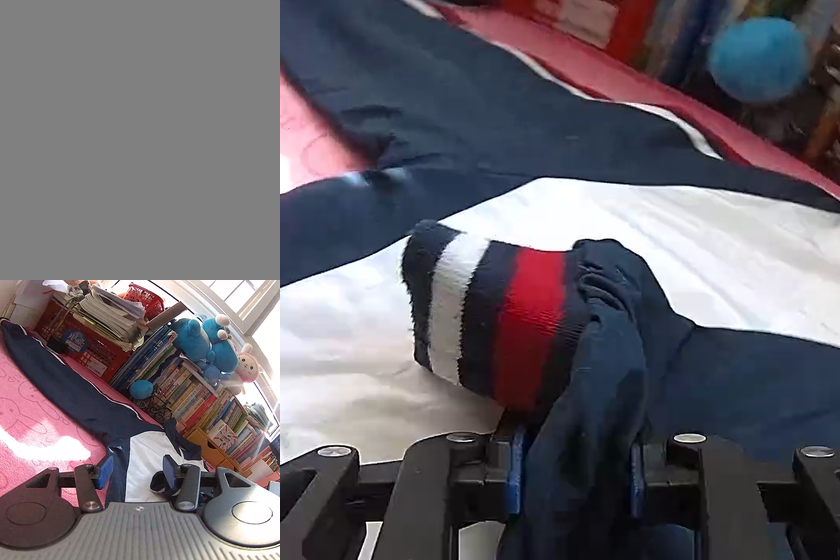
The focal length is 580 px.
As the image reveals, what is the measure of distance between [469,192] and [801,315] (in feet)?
0.518

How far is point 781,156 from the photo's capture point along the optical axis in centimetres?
42.2

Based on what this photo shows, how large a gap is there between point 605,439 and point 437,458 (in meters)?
0.030

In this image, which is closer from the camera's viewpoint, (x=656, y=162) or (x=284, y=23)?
(x=656, y=162)

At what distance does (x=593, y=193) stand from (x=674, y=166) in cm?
7.5

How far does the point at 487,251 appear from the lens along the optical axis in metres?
0.127

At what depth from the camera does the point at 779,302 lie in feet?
0.838

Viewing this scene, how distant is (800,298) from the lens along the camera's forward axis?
262mm

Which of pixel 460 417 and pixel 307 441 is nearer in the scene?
pixel 307 441

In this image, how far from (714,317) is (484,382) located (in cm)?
12.7

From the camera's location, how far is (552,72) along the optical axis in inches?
17.14

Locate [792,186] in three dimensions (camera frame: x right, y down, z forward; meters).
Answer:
(0.139, -0.056, 0.331)

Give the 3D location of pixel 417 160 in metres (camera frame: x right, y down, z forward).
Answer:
(-0.063, -0.052, 0.249)

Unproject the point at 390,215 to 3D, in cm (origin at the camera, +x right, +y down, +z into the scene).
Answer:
(-6.6, -2.5, 22.0)

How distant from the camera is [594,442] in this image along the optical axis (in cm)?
10.1

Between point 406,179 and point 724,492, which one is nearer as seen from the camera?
point 724,492

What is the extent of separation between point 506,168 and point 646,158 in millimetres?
95

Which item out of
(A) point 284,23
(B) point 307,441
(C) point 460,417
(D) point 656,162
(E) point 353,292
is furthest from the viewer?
(A) point 284,23

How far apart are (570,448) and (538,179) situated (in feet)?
0.627

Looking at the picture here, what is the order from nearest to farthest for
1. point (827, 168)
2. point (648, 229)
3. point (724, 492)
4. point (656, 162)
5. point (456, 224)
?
point (724, 492) → point (456, 224) → point (648, 229) → point (656, 162) → point (827, 168)

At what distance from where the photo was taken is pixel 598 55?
50.2cm

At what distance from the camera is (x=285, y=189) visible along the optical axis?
0.764 ft

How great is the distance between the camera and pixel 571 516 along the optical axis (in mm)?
96
